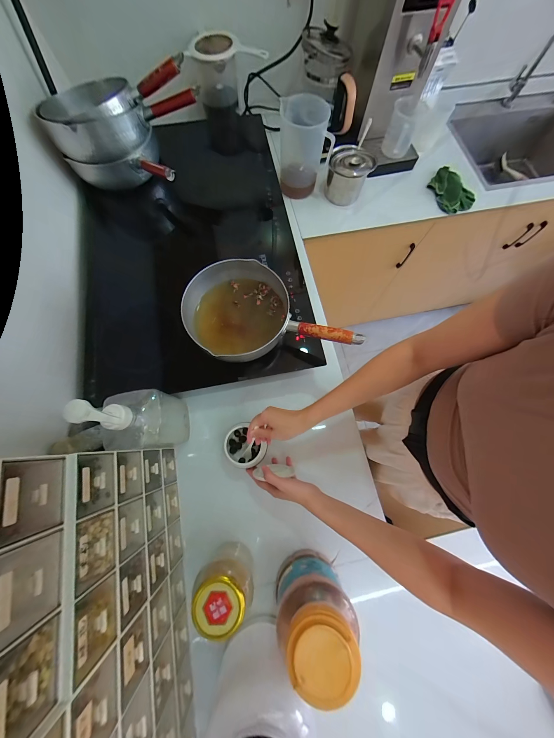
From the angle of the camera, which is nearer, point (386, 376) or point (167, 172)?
point (386, 376)

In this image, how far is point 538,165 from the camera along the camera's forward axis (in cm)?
119.9

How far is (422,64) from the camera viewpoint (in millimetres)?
683

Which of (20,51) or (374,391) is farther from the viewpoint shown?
(20,51)

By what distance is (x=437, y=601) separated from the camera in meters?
0.326

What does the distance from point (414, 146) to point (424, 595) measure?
1265 mm

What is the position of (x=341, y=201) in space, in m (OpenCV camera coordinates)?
(0.219, -0.571, 0.834)

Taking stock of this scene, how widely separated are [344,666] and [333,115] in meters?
1.413

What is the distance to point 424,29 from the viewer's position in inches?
26.22

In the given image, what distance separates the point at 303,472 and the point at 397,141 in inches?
41.94

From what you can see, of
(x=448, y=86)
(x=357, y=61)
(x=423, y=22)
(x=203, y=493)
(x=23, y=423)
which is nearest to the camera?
(x=23, y=423)

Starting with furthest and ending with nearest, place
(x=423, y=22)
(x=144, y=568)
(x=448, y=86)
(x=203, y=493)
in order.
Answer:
(x=448, y=86), (x=423, y=22), (x=203, y=493), (x=144, y=568)

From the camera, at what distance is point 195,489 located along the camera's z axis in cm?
57.8

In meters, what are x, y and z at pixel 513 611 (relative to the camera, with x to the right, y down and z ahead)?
(0.256, 0.262, 0.265)

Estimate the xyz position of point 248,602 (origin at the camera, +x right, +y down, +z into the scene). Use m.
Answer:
(-0.051, 0.420, 0.440)

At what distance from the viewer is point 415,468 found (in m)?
0.445

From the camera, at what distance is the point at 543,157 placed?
3.836 feet

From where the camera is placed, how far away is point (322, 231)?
99.0 centimetres

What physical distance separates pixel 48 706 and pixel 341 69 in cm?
137.1

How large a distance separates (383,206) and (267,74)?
2.002 ft

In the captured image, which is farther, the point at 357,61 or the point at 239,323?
the point at 357,61

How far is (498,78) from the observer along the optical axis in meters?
1.056

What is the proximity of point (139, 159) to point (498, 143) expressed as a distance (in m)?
1.524
